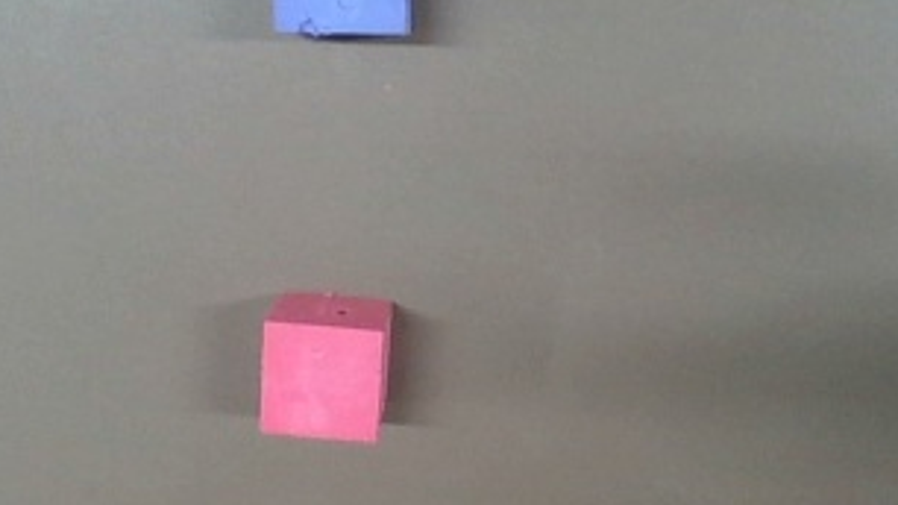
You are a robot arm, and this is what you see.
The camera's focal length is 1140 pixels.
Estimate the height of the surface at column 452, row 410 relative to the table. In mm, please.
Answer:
0 mm
